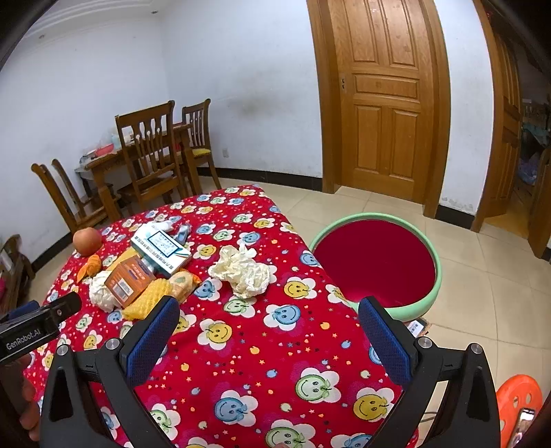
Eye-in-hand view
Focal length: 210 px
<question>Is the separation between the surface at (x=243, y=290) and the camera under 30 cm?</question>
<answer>Yep.</answer>
